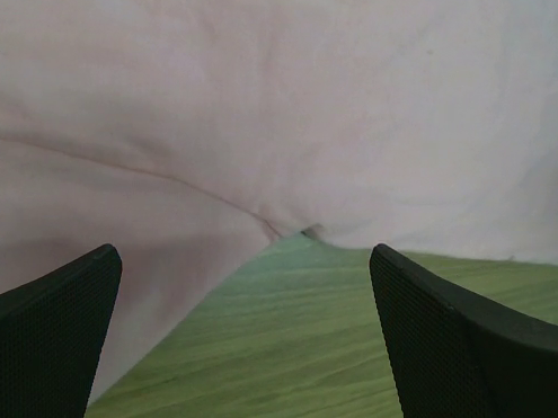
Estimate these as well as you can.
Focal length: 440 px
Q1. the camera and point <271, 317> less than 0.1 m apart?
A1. no

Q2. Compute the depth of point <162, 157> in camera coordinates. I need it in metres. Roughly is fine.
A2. 0.18

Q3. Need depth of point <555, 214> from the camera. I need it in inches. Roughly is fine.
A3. 13

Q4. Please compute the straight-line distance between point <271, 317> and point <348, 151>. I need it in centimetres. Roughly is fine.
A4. 9

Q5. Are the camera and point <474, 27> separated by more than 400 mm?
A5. no

